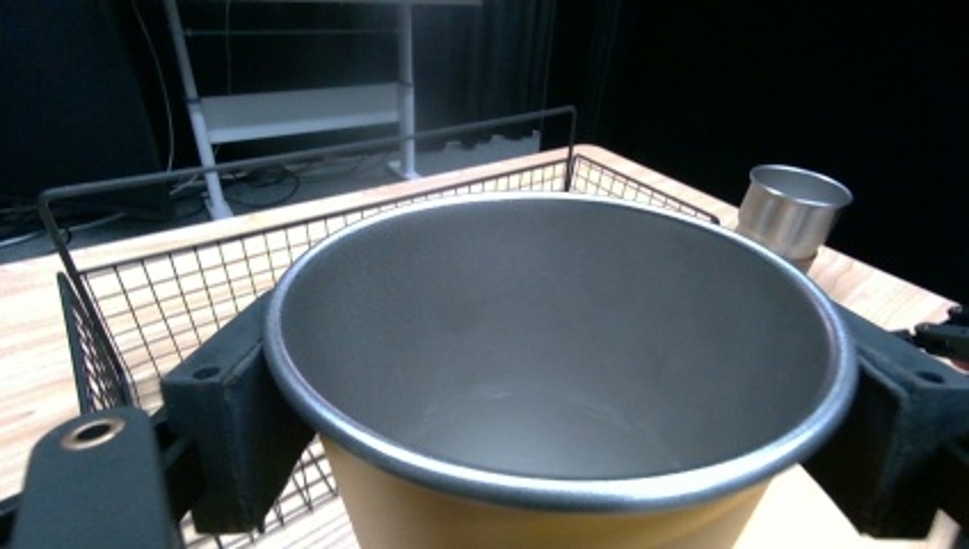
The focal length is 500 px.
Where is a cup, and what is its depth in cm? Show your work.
Location: (791, 204)
Opposite edges: (751, 185), (827, 230)
Span in the image = sqrt((827 - 751)^2 + (230 - 185)^2) = 88 px
Real span ≈ 6.7 cm
Distance = focal length * real span / span in the image = 500 * 6.7 / 88 = 38.1 cm
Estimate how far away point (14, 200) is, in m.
1.51
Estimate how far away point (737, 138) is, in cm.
124.4
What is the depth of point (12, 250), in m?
1.47
